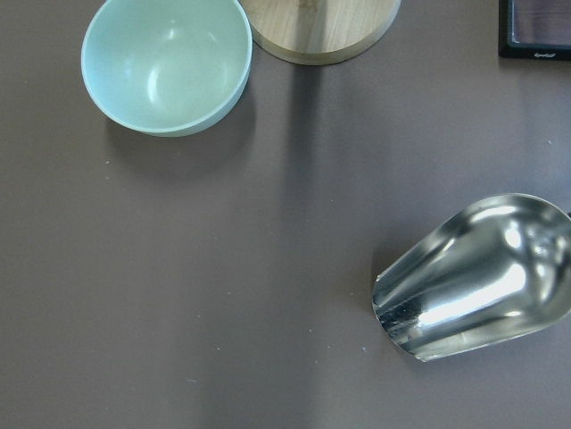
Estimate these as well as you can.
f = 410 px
| point (563, 97) range from camera | 34 cm |
| camera-to-point (188, 189) distance | 36 cm |
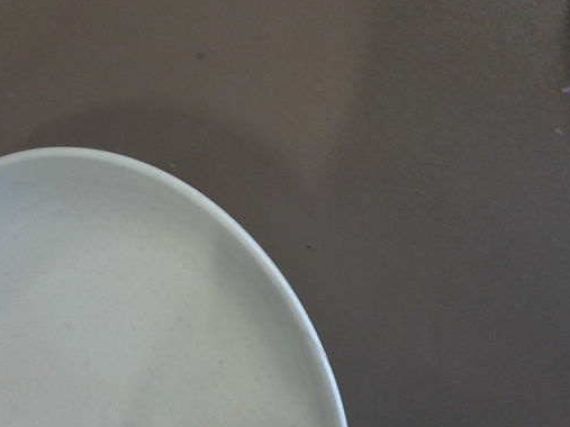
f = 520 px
| point (398, 224) range from camera | 17 cm |
| camera-to-point (174, 280) distance | 19 cm |
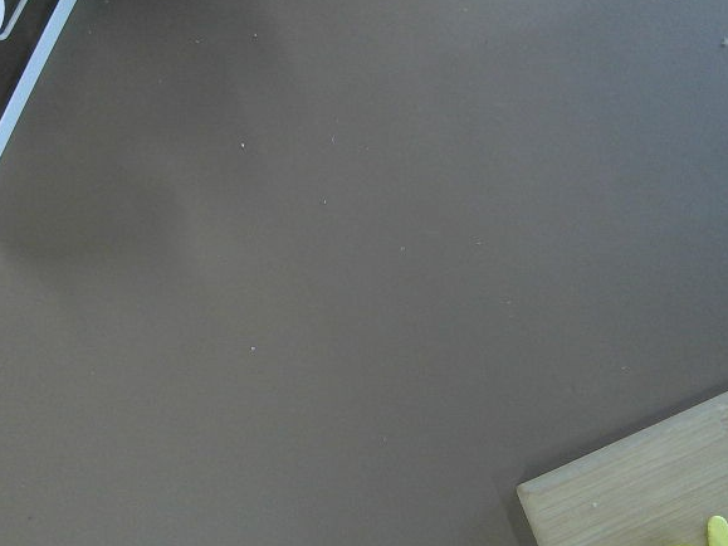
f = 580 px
| point (619, 181) range from camera | 40 cm |
| camera-to-point (220, 498) distance | 37 cm |
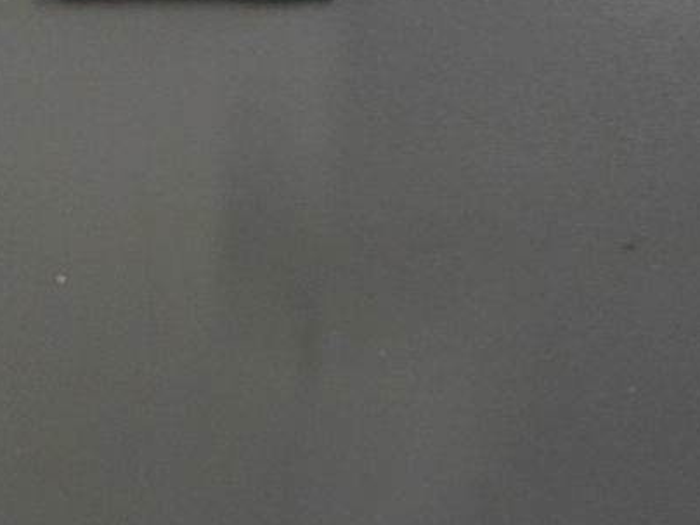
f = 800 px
| point (338, 207) range from camera | 28 cm |
| camera-to-point (430, 12) distance | 27 cm |
